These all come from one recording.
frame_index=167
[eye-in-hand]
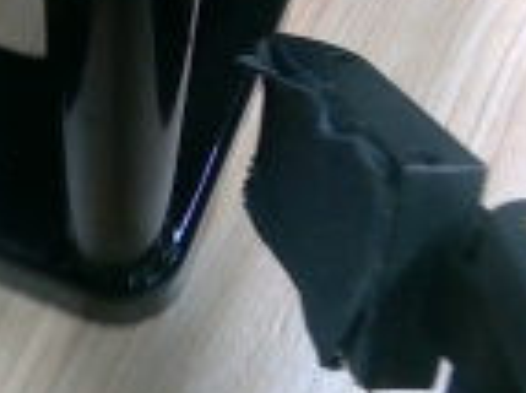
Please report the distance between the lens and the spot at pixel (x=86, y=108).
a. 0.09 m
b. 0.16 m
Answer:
a.
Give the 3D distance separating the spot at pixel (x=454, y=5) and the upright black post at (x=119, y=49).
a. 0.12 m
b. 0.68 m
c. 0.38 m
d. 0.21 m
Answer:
a.
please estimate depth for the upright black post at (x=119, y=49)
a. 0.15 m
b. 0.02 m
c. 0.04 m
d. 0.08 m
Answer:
d.
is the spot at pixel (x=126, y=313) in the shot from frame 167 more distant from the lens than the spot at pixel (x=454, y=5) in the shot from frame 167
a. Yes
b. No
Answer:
b.
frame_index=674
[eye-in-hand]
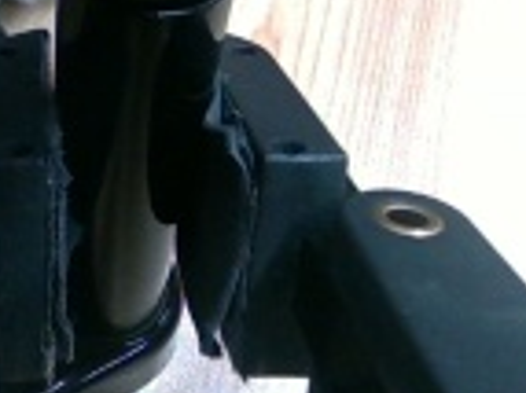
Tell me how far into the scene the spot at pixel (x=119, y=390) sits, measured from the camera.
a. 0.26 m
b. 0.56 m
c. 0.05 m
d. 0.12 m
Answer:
d.
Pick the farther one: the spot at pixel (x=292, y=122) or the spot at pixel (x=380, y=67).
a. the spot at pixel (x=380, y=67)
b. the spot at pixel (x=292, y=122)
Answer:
a.
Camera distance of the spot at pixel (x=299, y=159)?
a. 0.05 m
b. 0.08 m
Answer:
b.
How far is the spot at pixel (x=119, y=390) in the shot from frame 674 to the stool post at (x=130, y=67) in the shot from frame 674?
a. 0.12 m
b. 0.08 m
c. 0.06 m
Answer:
c.
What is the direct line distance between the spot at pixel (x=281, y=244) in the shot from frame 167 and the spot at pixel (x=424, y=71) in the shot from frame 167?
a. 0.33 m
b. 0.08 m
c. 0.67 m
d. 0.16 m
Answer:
b.
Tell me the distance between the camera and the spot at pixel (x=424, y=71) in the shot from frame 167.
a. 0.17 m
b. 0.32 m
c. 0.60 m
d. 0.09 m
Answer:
a.
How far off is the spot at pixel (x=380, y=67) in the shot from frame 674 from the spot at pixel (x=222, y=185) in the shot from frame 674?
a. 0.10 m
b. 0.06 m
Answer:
a.
